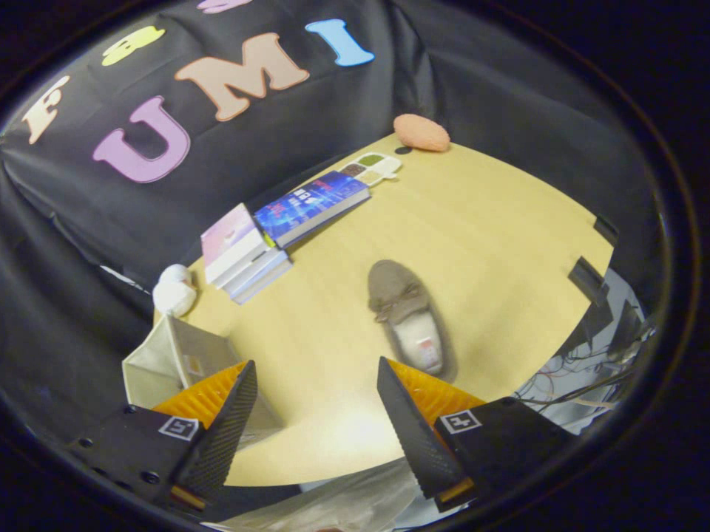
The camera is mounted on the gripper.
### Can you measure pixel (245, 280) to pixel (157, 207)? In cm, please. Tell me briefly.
The distance from pixel (245, 280) to pixel (157, 207) is 52.9 cm.

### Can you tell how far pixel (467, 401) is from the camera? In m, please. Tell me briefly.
Pixel (467, 401) lies at roughly 0.085 m from the camera.

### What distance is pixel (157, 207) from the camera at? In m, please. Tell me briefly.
The camera sees pixel (157, 207) at a depth of 0.599 m.

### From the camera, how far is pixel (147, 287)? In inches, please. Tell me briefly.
From where the picture was taken, pixel (147, 287) is about 28.8 in away.

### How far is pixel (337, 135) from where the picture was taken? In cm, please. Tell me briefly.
Seen from the camera, pixel (337, 135) lies at a depth of 73.5 cm.

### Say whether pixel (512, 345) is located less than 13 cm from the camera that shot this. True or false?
False

